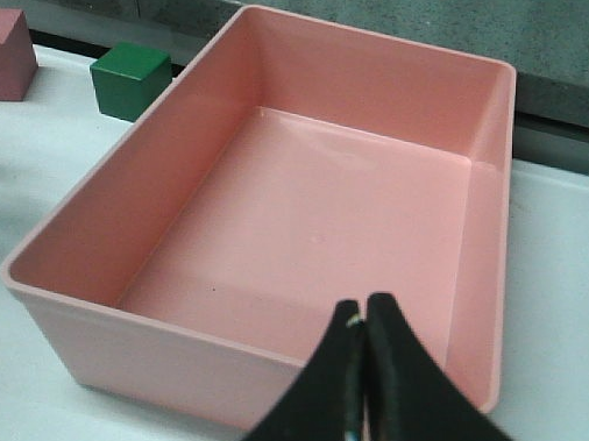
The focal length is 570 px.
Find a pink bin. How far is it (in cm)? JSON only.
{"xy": [321, 163], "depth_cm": 50.8}
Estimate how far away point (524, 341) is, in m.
0.403
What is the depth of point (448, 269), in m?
0.438
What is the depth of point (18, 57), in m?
0.511
